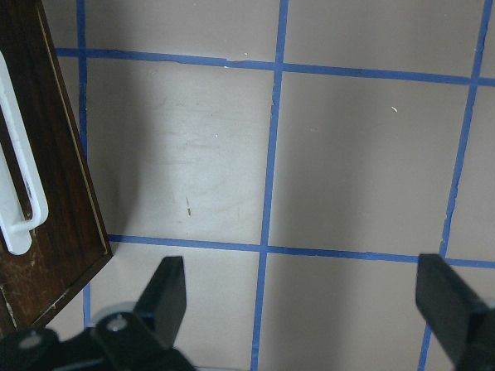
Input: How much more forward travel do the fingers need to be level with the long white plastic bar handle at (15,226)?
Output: 6.3 inches
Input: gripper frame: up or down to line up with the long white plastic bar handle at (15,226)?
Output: down
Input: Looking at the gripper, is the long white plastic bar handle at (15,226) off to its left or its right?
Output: left
